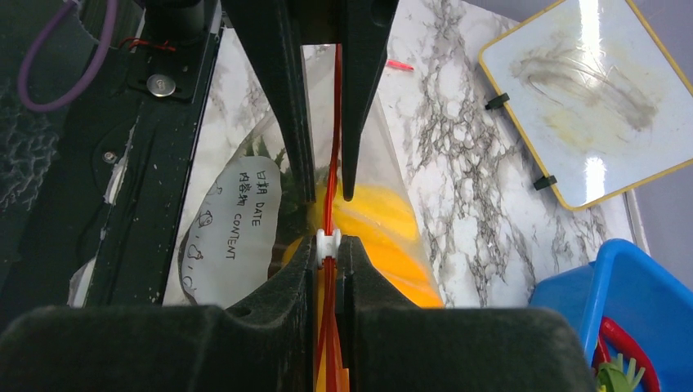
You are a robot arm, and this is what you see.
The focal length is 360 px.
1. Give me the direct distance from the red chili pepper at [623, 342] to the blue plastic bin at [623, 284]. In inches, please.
4.0 inches
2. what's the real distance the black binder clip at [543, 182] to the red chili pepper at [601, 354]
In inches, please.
9.7 inches
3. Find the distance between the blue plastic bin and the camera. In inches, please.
17.2 inches
